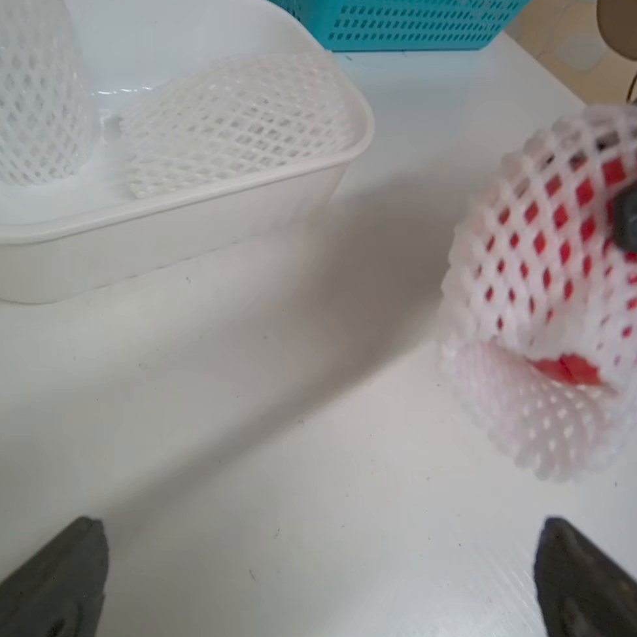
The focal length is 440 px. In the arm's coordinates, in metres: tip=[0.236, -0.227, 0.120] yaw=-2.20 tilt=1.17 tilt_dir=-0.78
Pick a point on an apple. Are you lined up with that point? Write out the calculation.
Apple: pixel (568, 369)
Spot straight below the gripper: (234, 597)
Error right in the picture ≈ 0.079 m
Error up in the picture ≈ 0.048 m
Picture right, in the arm's axes = (cos(yaw), sin(yaw)) = (cos(-2.20), sin(-2.20)) = (-0.589, -0.808)
Picture up, in the arm's axes = (-sin(yaw), cos(yaw)) = (0.808, -0.589)
Move = error right × picture right + error up × picture up = 0.079 × (-0.589, -0.808) + 0.048 × (0.808, -0.589) = (-0.008, -0.092) m
New position = tip + move = (0.236, -0.227) + (-0.008, -0.092) = (0.228, -0.319) m
Distance to move = √((-0.008)² + (-0.092)²) = 0.092 m
Lined up (within 0.02 m)? 0.092 ≥ 0.02, so no
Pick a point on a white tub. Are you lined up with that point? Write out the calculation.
White tub: pixel (171, 220)
Spot straight below the gripper: (234, 597)
Error right in the picture ≈ -0.056 m
Error up in the picture ≈ 0.133 m
Picture right, in the arm's axes = (cos(yaw), sin(yaw)) = (cos(-2.20), sin(-2.20)) = (-0.589, -0.808)
Picture up, in the arm's axes = (-sin(yaw), cos(yaw)) = (0.808, -0.589)
Move = error right × picture right + error up × picture up = -0.056 × (-0.589, -0.808) + 0.133 × (0.808, -0.589) = (0.140, -0.033) m
New position = tip + move = (0.236, -0.227) + (0.140, -0.033) = (0.376, -0.260) m
Distance to move = √(0.140² + (-0.033)²) = 0.144 m
Lined up (within 0.02 m)? 0.144 ≥ 0.02, so no
